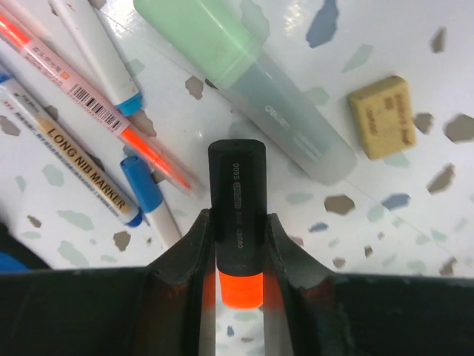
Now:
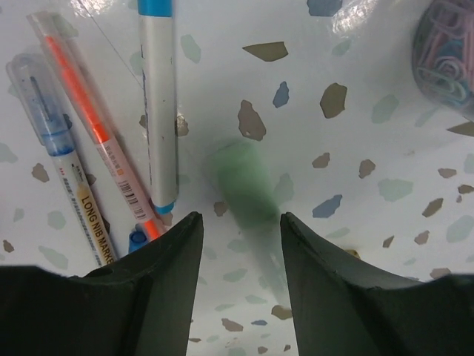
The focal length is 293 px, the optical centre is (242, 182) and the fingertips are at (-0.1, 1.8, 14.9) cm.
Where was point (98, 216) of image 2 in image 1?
[79, 151]
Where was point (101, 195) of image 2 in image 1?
[73, 127]
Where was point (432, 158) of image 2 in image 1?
out of view
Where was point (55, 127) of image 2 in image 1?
out of view
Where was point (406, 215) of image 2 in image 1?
out of view
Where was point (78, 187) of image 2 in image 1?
[36, 119]
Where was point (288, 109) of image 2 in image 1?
out of view
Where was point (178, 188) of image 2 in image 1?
[136, 79]
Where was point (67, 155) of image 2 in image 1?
[4, 84]
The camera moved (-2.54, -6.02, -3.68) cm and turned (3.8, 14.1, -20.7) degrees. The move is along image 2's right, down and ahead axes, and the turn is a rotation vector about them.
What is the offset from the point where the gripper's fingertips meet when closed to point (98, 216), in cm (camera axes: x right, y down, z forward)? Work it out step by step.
In image 1: (79, 151)
Lens distortion: small
Without the rotation = (79, 151) rotated by (-3.8, -14.1, 20.7) degrees = (-4, 87)
Shift in y = 87 − 216 = -129 px
Pixels from centre = 87 − 182 = -95 px
Depth = (focal length × move down − pixels from centre × move ahead) / shift = (293 × (-6.02) − (-95) × (-3.68)) / (-129) = (-1763.86 − 349.6) / (-129) = -2113.46 / (-129) = 16.4 cm
Right of the camera = (x − centre x) × depth / focal length = (98 − 242) × 16.4 / 293 = -8.1 cm
Down from the camera = (y − centre y) × depth / focal length = (216 − 182) × 16.4 / 293 = 1.9 cm
From the fingertips = (right, down, depth) − fingertips = (-8.1, 1.9, 16.4) − (-0.1, 1.8, 14.9) = (-8.0, 0.1, 1.5) cm
Is that point where the fingertips would close? no
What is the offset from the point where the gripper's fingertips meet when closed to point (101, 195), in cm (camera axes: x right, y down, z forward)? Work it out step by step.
In image 1: (73, 127)
Lens distortion: small
Without the rotation = (73, 127) rotated by (-3.8, -14.1, 20.7) degrees = (0, 59)
Shift in y = 59 − 195 = -136 px
Pixels from centre = 59 − 182 = -123 px
Depth = (focal length × move down − pixels from centre × move ahead) / shift = (293 × (-6.02) − (-123) × (-3.68)) / (-136) = (-1763.86 − 452.64) / (-136) = -2216.5 / (-136) = 16.3 cm
Right of the camera = (x − centre x) × depth / focal length = (101 − 242) × 16.3 / 293 = -7.8 cm
Down from the camera = (y − centre y) × depth / focal length = (195 − 182) × 16.3 / 293 = 0.7 cm
From the fingertips = (right, down, depth) − fingertips = (-7.8, 0.7, 16.3) − (-0.1, 1.8, 14.9) = (-7.7, -1.1, 1.4) cm
Is that point where the fingertips would close? no
